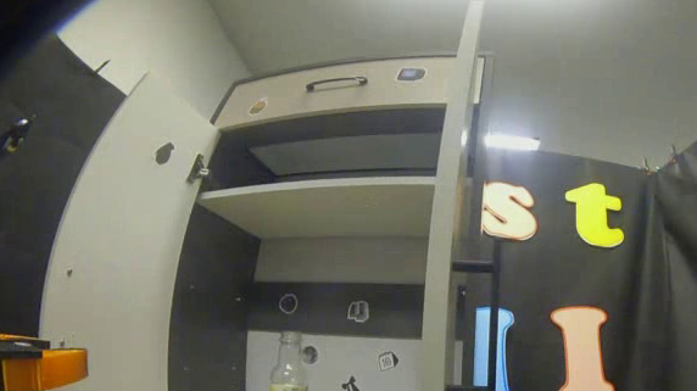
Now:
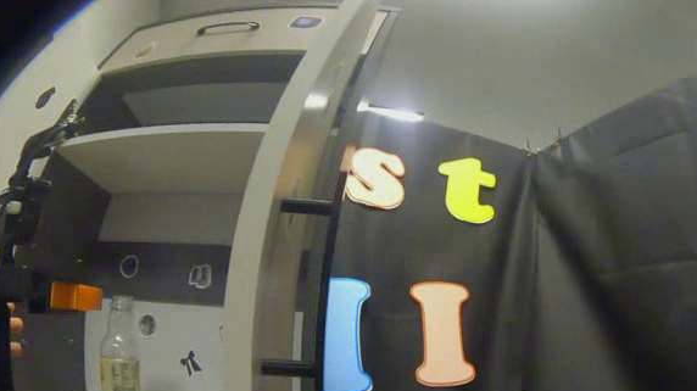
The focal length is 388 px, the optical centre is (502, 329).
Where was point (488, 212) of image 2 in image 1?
[618, 235]
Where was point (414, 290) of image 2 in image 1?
[555, 315]
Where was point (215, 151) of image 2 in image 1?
[358, 202]
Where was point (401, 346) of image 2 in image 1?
[545, 368]
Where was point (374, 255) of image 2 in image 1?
[515, 284]
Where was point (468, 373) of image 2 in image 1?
out of view
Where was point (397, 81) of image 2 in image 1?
[511, 118]
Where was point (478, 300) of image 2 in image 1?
[615, 321]
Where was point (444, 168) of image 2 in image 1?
[570, 196]
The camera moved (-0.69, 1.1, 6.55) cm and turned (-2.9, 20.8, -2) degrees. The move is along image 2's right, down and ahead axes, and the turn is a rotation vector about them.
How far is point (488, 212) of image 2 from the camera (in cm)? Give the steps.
In image 1: (618, 235)
Lens distortion: too large to triangulate
Estimated depth: about 110.8 cm
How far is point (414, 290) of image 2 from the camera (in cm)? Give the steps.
In image 1: (555, 315)
Lens distortion: small
Corrected for the turn = (555, 315) rotated by (2.9, -20.8, 2) degrees = (413, 294)
Disparity in y = 294 - 290 = 4 px, too small to triangulate
Estimated depth: about 93.1 cm
